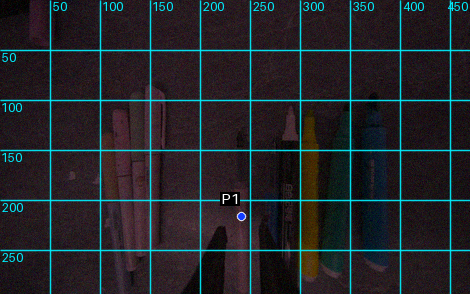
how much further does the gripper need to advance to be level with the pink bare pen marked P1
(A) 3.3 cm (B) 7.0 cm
(A)
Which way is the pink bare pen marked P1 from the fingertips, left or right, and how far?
0.2 cm to the right
